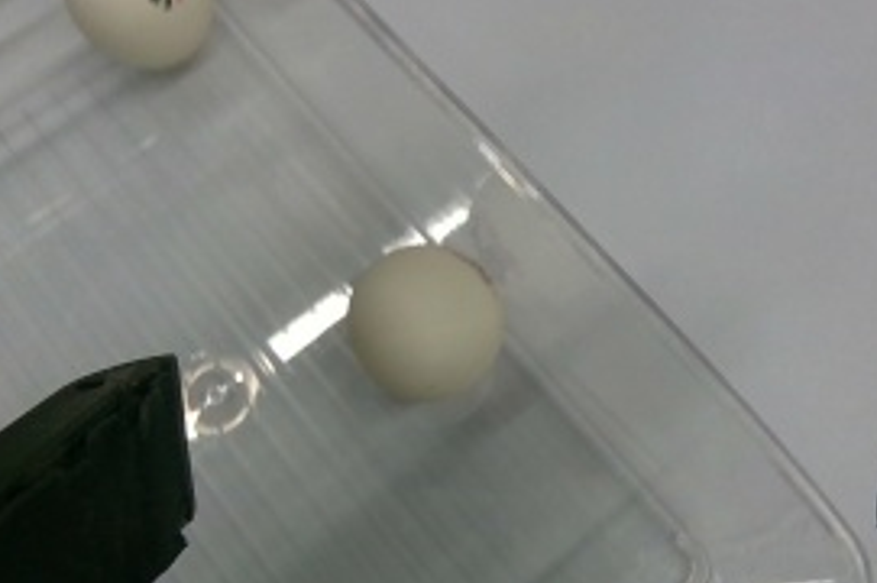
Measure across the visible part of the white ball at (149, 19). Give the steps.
True size ≈ 3.7 cm
Endpoints: (72, 19), (211, 19)
Apparent size = 211 - 72 = 139 px
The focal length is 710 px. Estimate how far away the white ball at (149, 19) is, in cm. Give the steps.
Distance = focal length * true size / apparent size = 710 * 3.7 / 139 = 18.9 cm
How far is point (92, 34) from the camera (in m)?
0.199
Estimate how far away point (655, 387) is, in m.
0.205
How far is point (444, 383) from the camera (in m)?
0.187
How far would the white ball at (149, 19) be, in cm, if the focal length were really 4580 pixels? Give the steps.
Distance = focal length * true size / apparent size = 4580 * 3.7 / 139 = 121.9 cm
